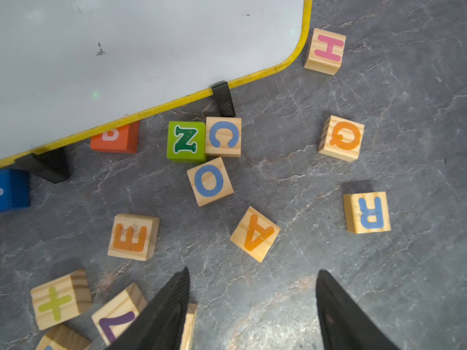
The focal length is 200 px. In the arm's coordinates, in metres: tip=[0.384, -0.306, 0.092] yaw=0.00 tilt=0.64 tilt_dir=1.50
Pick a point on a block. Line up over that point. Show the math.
Block: at (254, 234)
Spot straight below the gripper: (242, 251)
Gap right in the picture ≈ 0.009 m
Gap up in the picture ≈ 0.014 m
Picture right, in the arm's axes = (cos(yaw), sin(yaw)) = (cos(0.00), sin(0.00)) = (1.000, 0.000)
Picture up, in the arm's axes = (-sin(yaw), cos(yaw)) = (0.000, 1.000)
Move = gap right × picture right + gap up × picture up = 0.009 × (1.000, 0.000) + 0.014 × (0.000, 1.000) = (0.009, 0.014) m
Goal = tip + move = (0.384, -0.306) + (0.009, 0.014) = (0.393, -0.292) m
Distance to move = √(0.009² + 0.014²) = 0.017 m
Lined up to begin with (within 0.02 m)? 0.017 < 0.02, so yes
